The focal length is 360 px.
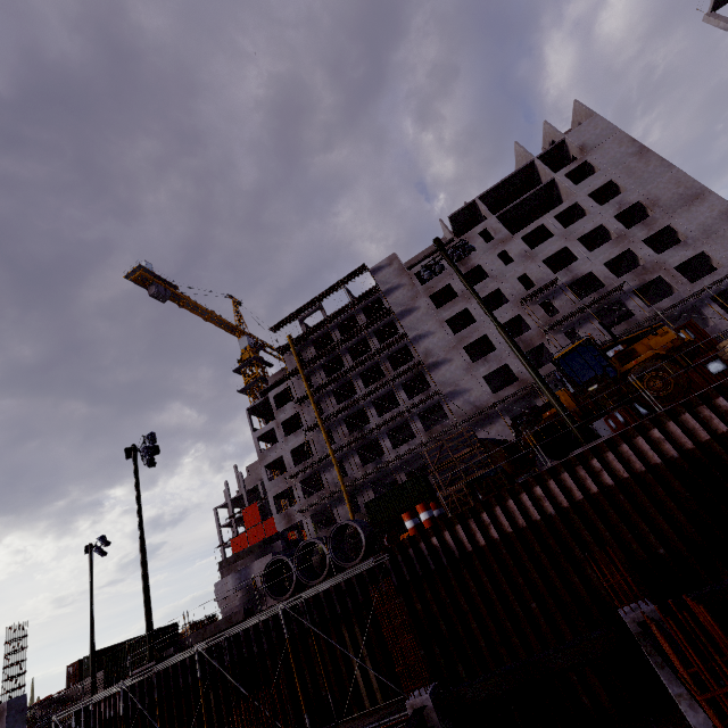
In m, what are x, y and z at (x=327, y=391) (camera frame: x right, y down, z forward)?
(-4.57, 3.45, 45.00)

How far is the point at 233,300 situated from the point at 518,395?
60.3 metres

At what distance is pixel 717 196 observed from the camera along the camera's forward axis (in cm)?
3462

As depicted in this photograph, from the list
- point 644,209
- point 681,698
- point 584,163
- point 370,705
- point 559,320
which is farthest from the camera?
point 584,163

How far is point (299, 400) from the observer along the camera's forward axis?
4525cm

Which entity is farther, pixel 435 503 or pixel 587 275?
pixel 587 275

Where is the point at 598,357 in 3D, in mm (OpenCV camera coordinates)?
(22102, -589, 34250)

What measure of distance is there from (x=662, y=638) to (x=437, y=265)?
16591 millimetres

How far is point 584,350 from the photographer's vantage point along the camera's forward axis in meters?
17.5

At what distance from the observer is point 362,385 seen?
43.6 m

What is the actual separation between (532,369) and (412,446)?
26.0m

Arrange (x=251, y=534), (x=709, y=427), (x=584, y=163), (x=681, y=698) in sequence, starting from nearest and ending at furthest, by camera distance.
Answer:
(x=681, y=698) < (x=709, y=427) < (x=584, y=163) < (x=251, y=534)

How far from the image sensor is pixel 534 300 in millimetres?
38500

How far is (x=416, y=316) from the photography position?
143ft

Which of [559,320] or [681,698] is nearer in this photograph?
[681,698]

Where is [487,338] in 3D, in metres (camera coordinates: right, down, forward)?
(14.18, -2.94, 41.81)

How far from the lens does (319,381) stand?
46281 millimetres

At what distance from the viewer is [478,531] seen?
12555 millimetres

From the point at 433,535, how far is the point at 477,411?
25778 millimetres

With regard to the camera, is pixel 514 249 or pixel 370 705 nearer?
pixel 370 705

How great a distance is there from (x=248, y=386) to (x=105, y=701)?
4351cm

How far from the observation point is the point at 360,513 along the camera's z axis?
1522 inches

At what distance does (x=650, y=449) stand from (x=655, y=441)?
36cm
